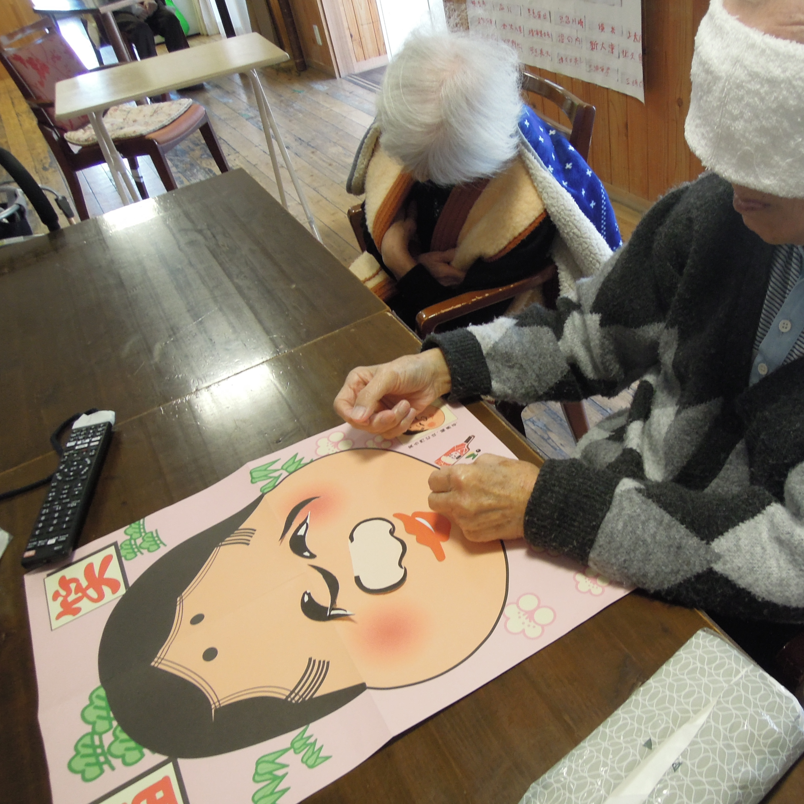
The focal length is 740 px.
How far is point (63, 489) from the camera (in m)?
0.868
